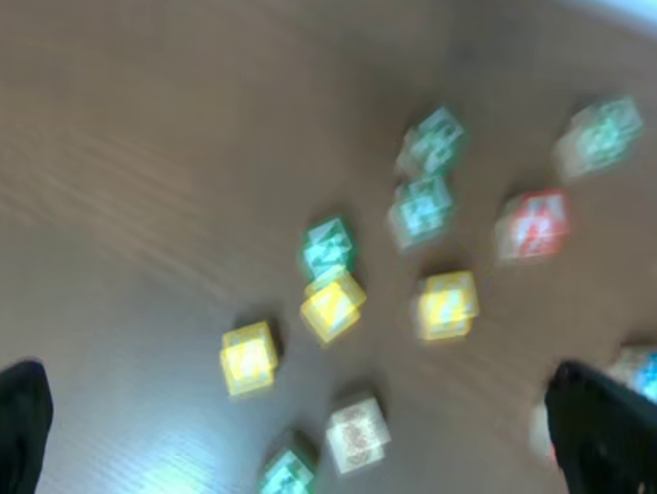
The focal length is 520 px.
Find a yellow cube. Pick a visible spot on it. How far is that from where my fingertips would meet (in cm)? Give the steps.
Where the fingertips would meet: at (288, 391), depth ≈ 9.5 cm
Yellow cube: at (446, 302), depth ≈ 33.3 cm
Ahead = object depth − fingertip depth = 33.3 − 9.5 = 23.8 cm
Right of the fingertips ≈ 10.0 cm
Down from the fingertips ≈ 2.7 cm
Distance = √(ahead² + right² + down²) = √(23.8² + 10.0² + 2.7²) = 26.0 cm
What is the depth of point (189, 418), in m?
0.356
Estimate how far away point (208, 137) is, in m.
0.384
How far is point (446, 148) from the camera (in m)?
0.347
